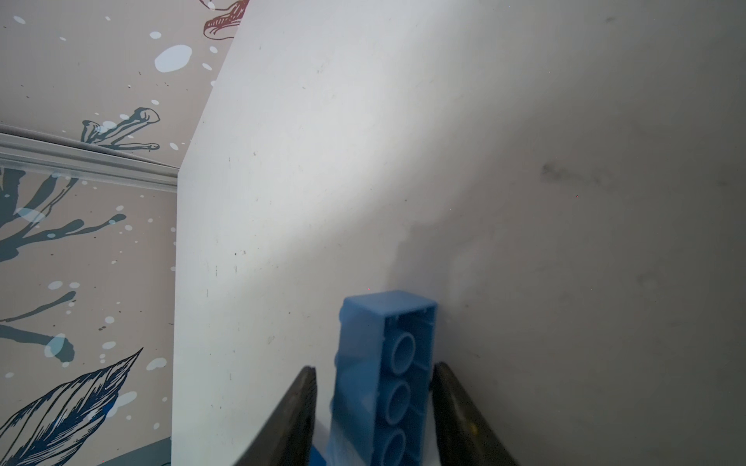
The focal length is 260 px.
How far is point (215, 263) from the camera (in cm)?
28.5
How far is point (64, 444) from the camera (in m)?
0.384
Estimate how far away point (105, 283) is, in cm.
46.3
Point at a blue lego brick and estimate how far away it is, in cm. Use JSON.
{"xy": [387, 439], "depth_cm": 7.8}
